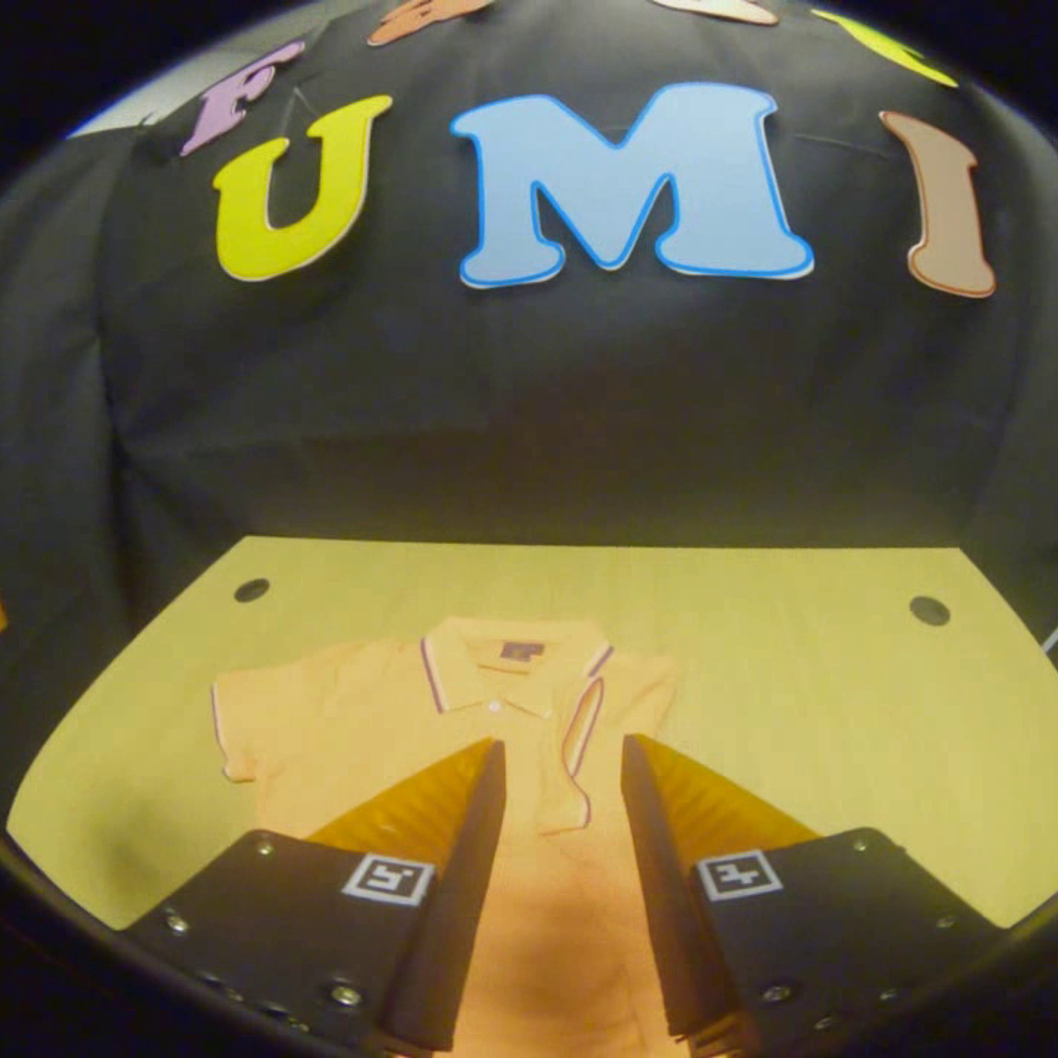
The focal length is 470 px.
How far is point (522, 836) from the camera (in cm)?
26.0
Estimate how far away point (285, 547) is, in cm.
65.9
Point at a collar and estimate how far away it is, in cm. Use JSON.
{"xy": [556, 651], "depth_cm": 43.4}
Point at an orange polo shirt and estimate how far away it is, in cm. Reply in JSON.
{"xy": [334, 722], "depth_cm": 35.5}
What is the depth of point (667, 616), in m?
0.484
